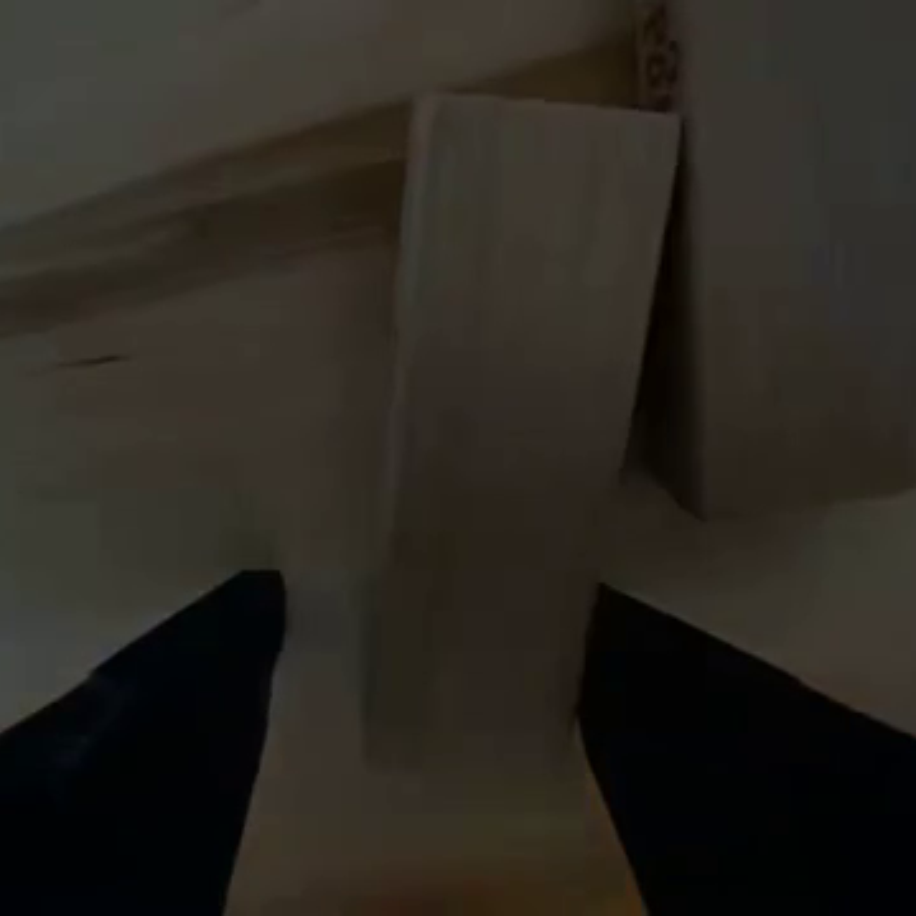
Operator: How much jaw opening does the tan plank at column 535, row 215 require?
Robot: The estimated width of the tan plank at column 535, row 215 is 2.4 cm.
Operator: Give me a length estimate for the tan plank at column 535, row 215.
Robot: Measured along its longest side, the tan plank at column 535, row 215 is about 7.2 cm.
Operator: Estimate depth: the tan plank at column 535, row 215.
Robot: Seen from the camera, the tan plank at column 535, row 215 lies at a depth of 7.8 cm.
